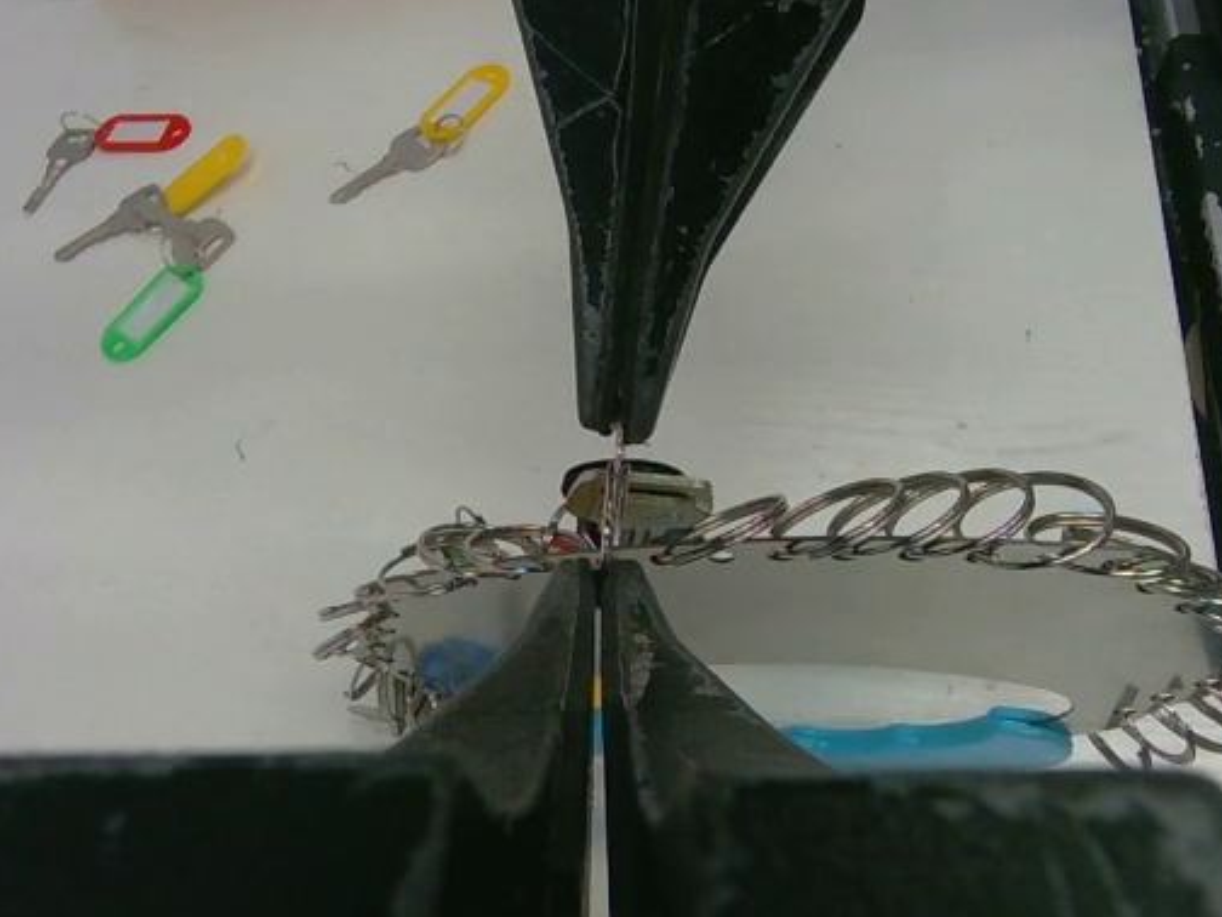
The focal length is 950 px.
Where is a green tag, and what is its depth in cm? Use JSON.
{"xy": [170, 289], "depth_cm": 37.4}
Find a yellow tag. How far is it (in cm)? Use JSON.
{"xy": [471, 95], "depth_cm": 40.1}
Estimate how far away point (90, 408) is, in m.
0.353
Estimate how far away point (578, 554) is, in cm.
14.2
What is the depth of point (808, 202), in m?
0.338
